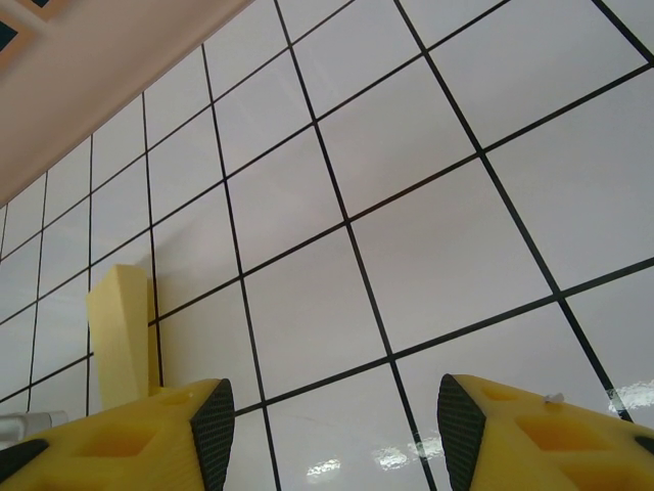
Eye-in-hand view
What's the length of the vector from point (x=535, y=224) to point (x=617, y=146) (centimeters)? 5.9 centimeters
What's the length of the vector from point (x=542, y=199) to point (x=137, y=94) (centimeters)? 48.0 centimeters
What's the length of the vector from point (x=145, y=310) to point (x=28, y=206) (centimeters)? 35.7 centimeters
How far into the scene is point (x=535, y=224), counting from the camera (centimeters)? 22.9 centimeters
